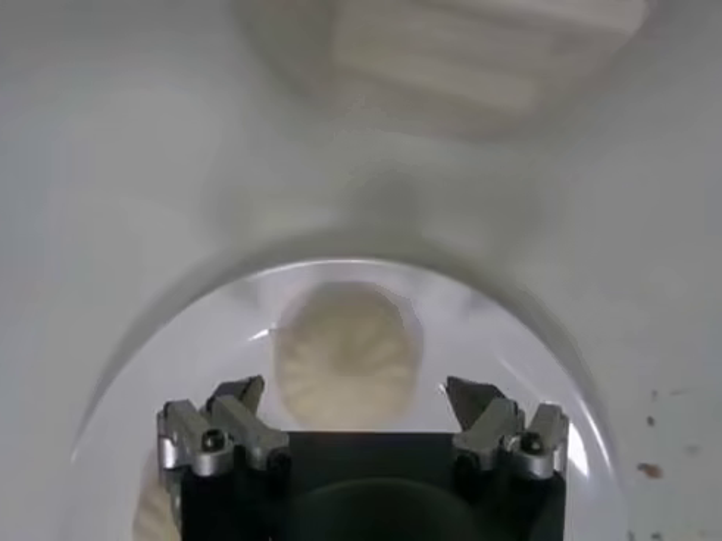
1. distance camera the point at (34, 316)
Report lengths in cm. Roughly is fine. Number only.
28
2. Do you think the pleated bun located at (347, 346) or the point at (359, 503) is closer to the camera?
point at (359, 503)
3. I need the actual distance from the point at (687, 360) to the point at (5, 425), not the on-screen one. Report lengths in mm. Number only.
426
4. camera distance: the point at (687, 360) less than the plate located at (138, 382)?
No
